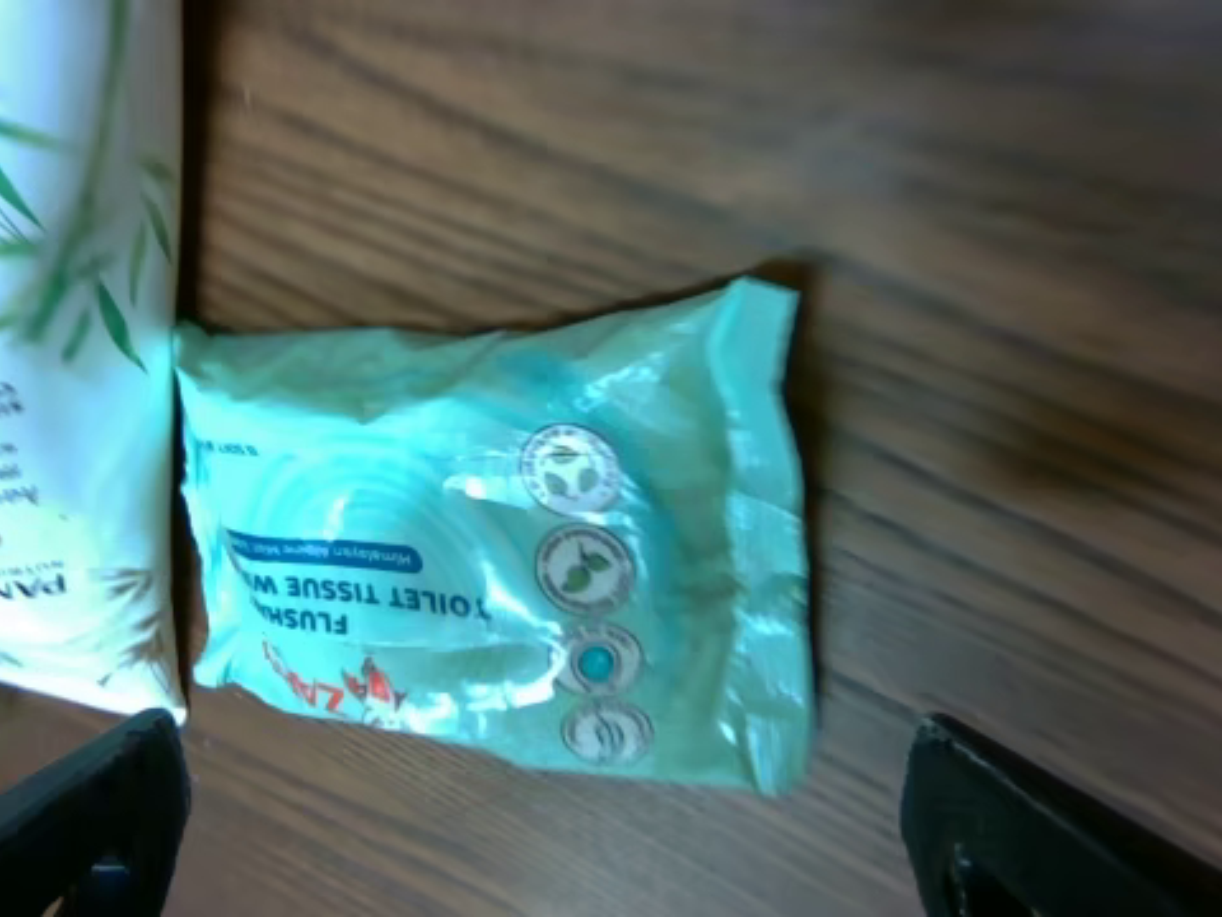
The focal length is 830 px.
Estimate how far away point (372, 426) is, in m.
0.125
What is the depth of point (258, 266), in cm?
15.5
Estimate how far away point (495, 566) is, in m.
0.124
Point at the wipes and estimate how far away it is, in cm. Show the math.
Position in the image: (495, 599)
Opposite edges: (489, 334), (506, 757)
Apparent span = sqrt((506 - 489)^2 + (757 - 334)^2) = 423 px
True span ≈ 7.0 cm
Distance = focal length * true span / apparent span = 830 * 7.0 / 423 = 13.7 cm
